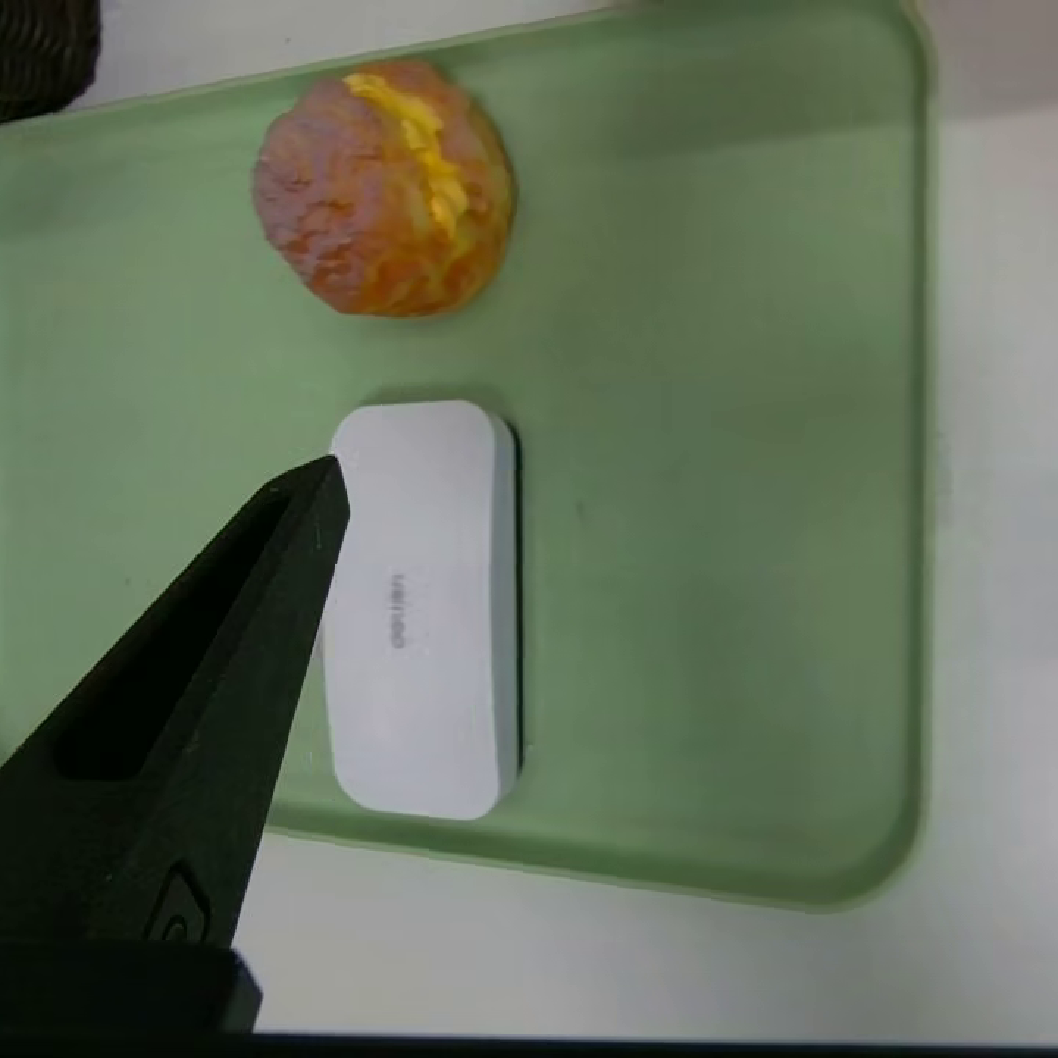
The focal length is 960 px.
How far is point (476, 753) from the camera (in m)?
0.29
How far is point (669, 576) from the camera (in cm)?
29.7
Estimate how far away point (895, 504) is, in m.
0.27
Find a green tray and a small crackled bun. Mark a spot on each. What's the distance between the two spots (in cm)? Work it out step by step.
Green tray: pixel (685, 343), depth: about 29.3 cm
Small crackled bun: pixel (378, 178), depth: about 26.8 cm
Offset in the image plane: about 9.7 cm
Depth offset = 29.3 - 26.8 = 2.5 cm
Straight-line distance = sqrt(offset in the image plane^2 + depth offset^2) = sqrt(9.7^2 + 2.5^2) = 10.0 cm
